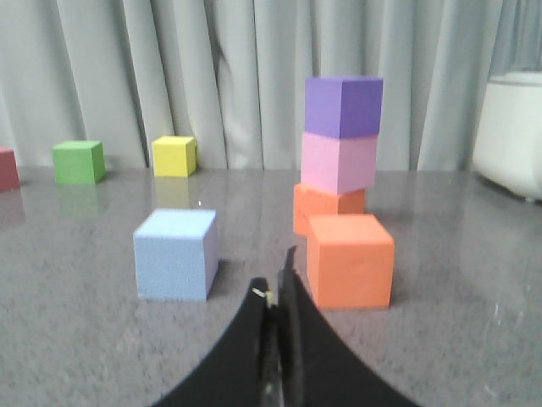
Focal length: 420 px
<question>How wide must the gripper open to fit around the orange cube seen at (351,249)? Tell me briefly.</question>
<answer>Something like 0.076 m.</answer>
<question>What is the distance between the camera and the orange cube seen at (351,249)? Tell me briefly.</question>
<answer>About 0.337 m from the camera.</answer>
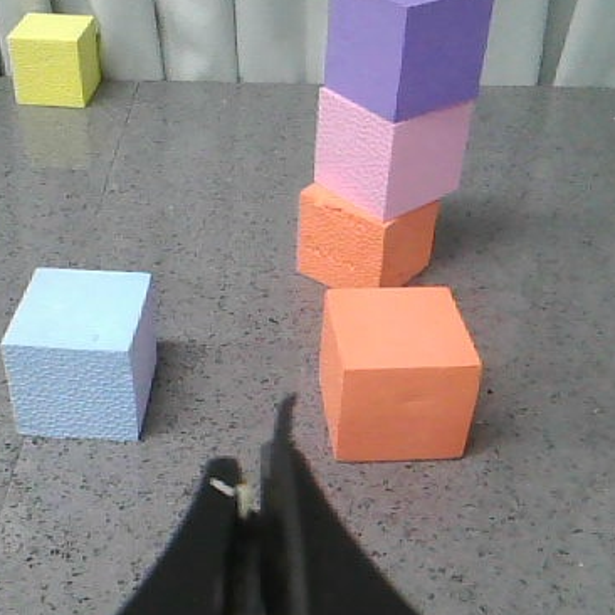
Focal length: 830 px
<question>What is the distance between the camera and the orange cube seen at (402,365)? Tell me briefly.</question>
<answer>About 0.364 m from the camera.</answer>
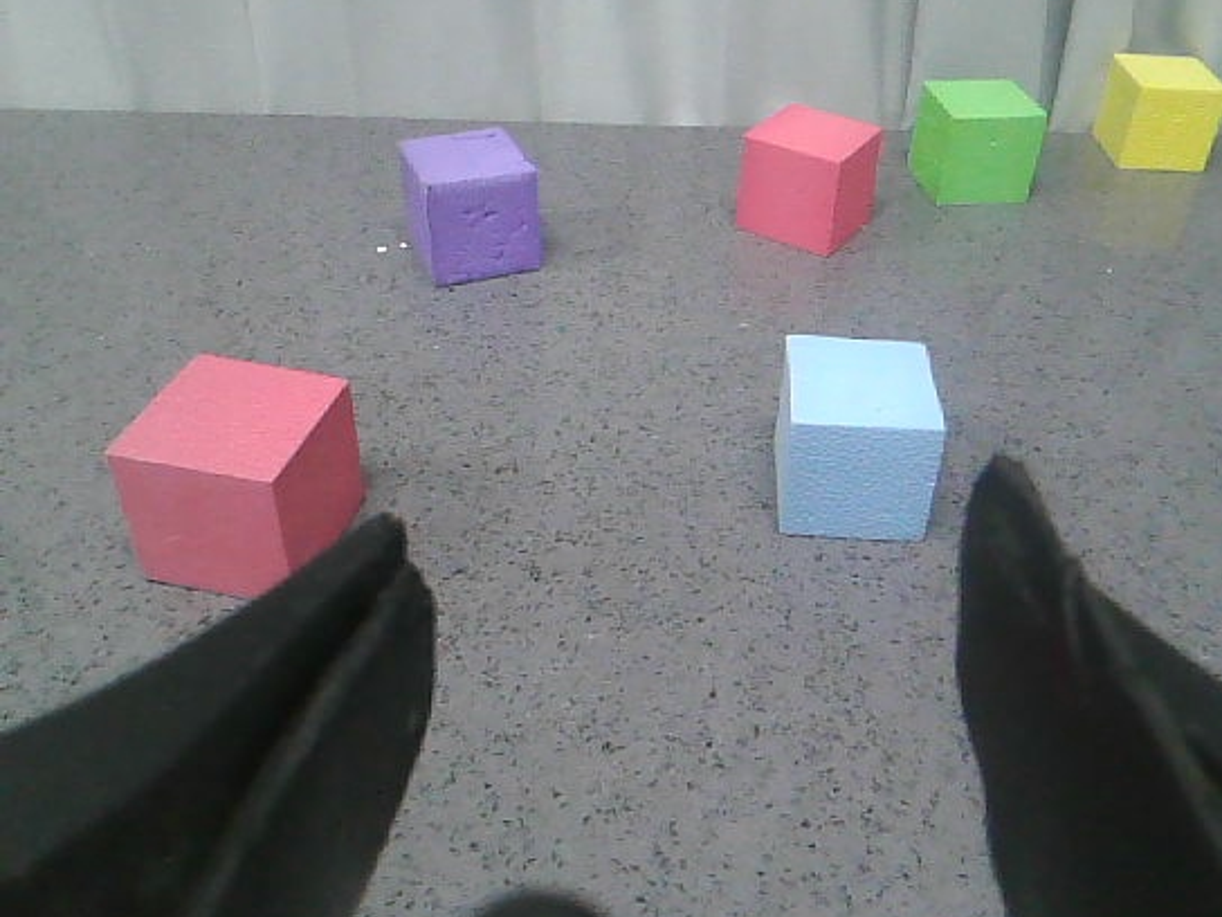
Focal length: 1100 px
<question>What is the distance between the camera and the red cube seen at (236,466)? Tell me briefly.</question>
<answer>About 0.371 m from the camera.</answer>
